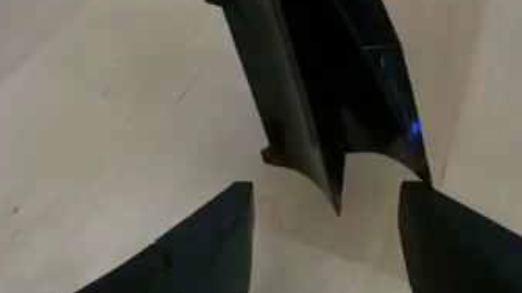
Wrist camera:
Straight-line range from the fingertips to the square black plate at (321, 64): 30mm.
